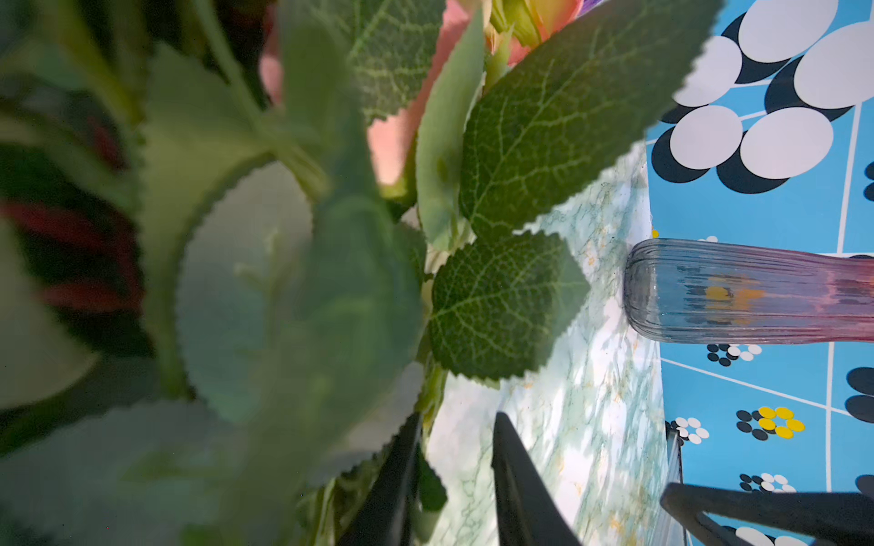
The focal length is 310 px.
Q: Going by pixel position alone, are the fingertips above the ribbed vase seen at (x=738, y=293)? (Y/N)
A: N.
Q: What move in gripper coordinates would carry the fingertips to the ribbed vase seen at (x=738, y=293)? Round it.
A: Go 25 cm right, 6 cm down and 16 cm forward.
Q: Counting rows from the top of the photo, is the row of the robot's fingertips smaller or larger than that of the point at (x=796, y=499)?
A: The row number is smaller for the robot's fingertips.
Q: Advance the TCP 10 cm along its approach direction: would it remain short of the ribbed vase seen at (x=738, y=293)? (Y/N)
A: Y
